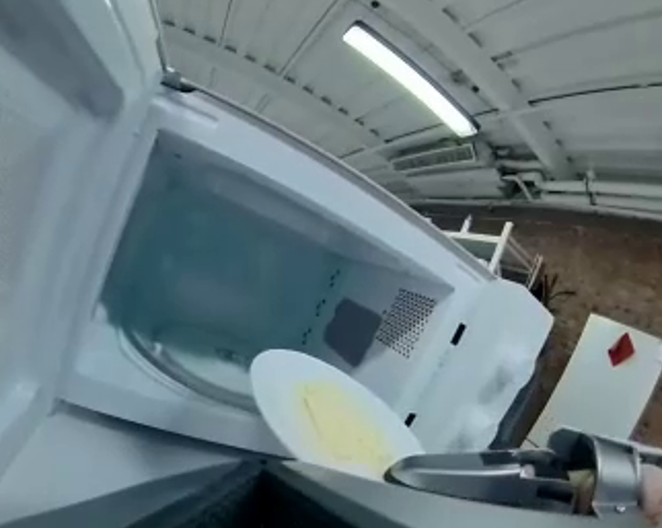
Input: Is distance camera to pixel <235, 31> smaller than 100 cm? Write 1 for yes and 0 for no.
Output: 0
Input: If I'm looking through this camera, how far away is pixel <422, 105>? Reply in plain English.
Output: Maybe 289.1 cm.
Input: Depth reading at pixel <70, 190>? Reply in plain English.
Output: Pixel <70, 190> sits about 11.0 cm away.
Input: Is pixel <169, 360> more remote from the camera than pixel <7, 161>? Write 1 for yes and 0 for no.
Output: 1
